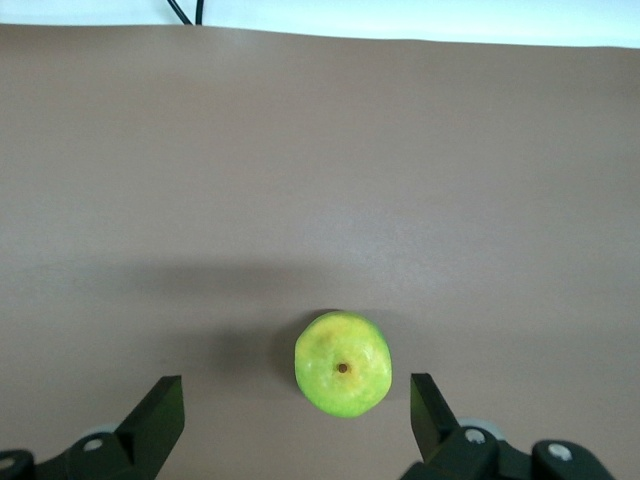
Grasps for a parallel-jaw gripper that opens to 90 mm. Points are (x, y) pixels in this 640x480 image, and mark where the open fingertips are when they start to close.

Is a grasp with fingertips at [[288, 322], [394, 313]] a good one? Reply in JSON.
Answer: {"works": false, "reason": "slips"}

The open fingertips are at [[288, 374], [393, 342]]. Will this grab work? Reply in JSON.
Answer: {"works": true}

